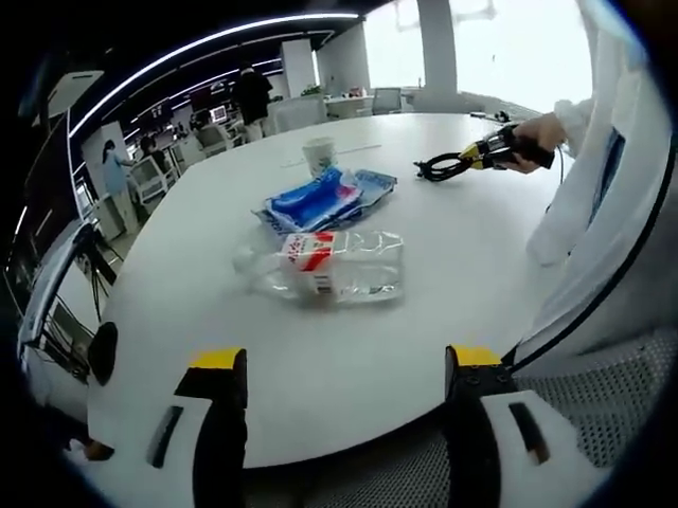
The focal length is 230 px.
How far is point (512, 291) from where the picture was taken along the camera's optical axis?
0.189 meters

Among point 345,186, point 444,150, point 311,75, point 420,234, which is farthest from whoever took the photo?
point 311,75

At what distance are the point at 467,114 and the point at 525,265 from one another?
1549 millimetres

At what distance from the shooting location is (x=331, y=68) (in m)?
4.528

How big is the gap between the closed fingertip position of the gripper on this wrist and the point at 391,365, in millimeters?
67

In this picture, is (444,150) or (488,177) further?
(444,150)

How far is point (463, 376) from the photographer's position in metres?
0.074

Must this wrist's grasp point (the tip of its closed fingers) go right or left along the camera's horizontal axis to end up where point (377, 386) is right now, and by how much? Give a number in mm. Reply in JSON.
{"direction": "right", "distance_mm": 27}

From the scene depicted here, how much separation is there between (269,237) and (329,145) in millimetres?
201

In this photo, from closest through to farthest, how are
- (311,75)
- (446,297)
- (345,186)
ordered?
(446,297) → (345,186) → (311,75)

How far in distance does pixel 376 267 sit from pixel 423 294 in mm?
58

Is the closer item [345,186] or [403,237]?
[403,237]

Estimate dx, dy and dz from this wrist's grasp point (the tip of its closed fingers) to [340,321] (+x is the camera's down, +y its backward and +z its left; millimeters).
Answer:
(13, -73, 2)

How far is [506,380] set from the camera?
6.4 cm

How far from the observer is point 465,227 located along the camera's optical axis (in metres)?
0.276

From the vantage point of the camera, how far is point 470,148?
0.334 meters

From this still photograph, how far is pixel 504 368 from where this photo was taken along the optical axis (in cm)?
7.2

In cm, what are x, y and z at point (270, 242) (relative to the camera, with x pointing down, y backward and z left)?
(-1.2, -29.8, 10.5)

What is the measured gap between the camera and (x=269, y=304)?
0.220 metres

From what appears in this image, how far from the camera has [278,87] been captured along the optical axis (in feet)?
14.751

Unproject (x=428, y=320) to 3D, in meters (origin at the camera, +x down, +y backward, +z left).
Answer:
(0.062, -0.186, -0.075)

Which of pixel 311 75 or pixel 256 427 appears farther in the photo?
pixel 311 75

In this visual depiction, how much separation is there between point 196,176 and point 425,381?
926 mm

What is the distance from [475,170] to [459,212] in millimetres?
208

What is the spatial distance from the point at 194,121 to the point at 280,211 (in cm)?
315.4

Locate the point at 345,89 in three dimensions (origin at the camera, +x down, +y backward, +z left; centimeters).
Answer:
(-404.8, -450.0, 0.1)

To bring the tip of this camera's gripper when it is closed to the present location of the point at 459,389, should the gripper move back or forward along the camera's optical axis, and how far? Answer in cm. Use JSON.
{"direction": "back", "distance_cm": 5.7}
